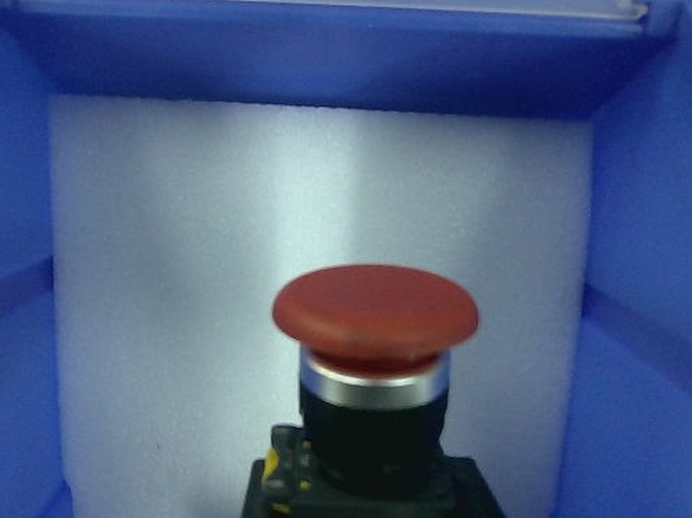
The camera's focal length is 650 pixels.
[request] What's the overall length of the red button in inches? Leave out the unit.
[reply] 1.6
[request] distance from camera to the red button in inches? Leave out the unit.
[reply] 4.7
